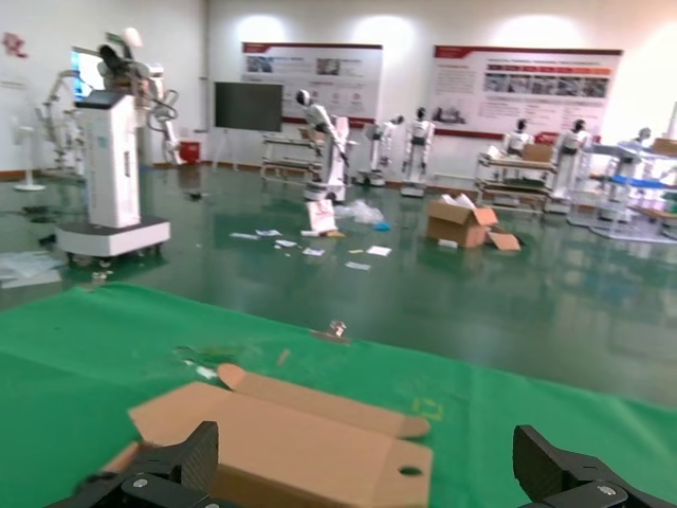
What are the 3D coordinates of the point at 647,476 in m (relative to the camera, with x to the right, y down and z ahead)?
(0.363, 0.260, 0.485)

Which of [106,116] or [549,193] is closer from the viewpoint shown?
[106,116]

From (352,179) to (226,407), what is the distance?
20.481 feet

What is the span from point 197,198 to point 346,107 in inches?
110.16

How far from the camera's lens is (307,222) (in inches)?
176.18

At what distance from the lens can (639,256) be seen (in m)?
4.341

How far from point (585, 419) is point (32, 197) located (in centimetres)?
533.1

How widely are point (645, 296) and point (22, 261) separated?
463.1 cm

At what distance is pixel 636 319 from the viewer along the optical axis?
289.6 centimetres

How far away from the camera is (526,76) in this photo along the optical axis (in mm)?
5621

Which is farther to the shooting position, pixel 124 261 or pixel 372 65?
pixel 372 65

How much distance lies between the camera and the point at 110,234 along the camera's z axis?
271.3 cm

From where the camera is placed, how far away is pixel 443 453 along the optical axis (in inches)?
19.57

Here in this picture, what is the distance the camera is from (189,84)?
665.1 cm

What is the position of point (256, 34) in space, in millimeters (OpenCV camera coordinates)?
(-1343, -3545, 6560)

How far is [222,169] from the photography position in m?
6.961

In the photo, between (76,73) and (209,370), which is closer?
(209,370)

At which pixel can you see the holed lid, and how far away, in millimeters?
(317, 449), 447 millimeters
